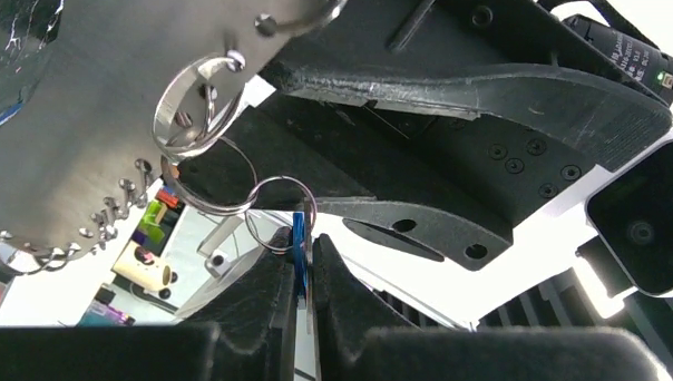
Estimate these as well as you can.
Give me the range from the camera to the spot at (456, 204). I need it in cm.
17.2

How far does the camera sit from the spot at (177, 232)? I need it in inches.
127.7

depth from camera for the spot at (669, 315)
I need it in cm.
245.7

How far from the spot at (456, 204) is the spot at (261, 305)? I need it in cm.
10.5

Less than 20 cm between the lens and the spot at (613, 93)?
Yes.

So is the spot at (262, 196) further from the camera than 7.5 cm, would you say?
Yes.

